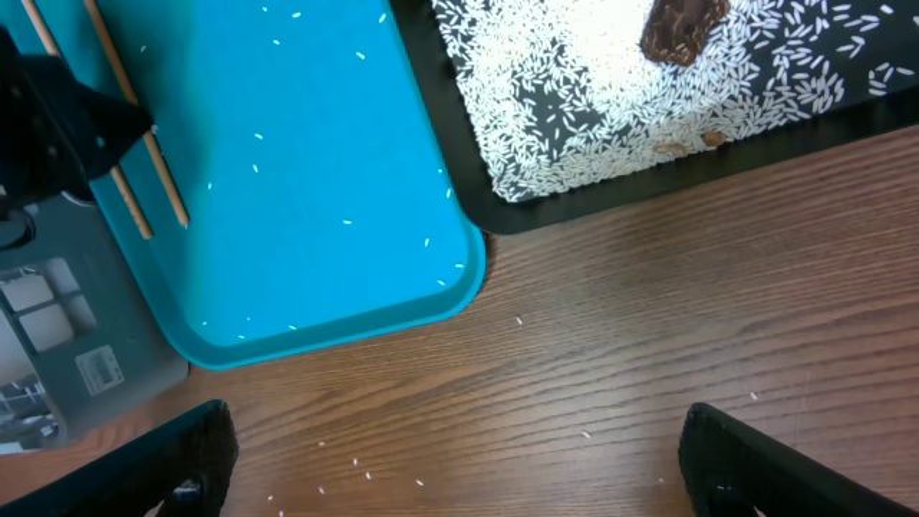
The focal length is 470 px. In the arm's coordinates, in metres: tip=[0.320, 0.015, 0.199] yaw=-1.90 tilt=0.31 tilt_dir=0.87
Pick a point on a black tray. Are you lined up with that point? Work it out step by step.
Black tray: pixel (863, 121)
Where the gripper would land: (551, 219)
Error right in the image ≈ 0.140 m
Error up in the image ≈ 0.055 m
Image right, in the arm's axes = (cos(yaw), sin(yaw)) = (cos(-1.90), sin(-1.90)) = (-0.323, -0.946)
Image up, in the arm's axes = (-sin(yaw), cos(yaw)) = (0.946, -0.323)
Move = error right * image right + error up * image up = 0.140 * (-0.323, -0.946) + 0.055 * (0.946, -0.323) = (0.007, -0.150) m
New position = tip + move = (0.320, 0.015) + (0.007, -0.150) = (0.327, -0.135) m
Distance to move = sqrt(0.007^2 + (-0.150)^2) = 0.150 m
Lined up (within 0.02 m)? 0.150 >= 0.02, so no
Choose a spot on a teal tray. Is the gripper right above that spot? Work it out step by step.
Teal tray: pixel (326, 253)
Where the gripper would land: (551, 219)
Error right in the image ≈ -0.160 m
Error up in the image ≈ -0.041 m
Image right, in the arm's axes = (cos(yaw), sin(yaw)) = (cos(-1.90), sin(-1.90)) = (-0.323, -0.946)
Image up, in the arm's axes = (-sin(yaw), cos(yaw)) = (0.946, -0.323)
Move = error right * image right + error up * image up = -0.160 * (-0.323, -0.946) + (-0.041) * (0.946, -0.323) = (0.013, 0.165) m
New position = tip + move = (0.320, 0.015) + (0.013, 0.165) = (0.333, 0.180) m
Distance to move = sqrt(0.013^2 + 0.165^2) = 0.166 m
Lined up (within 0.02 m)? 0.166 >= 0.02, so no
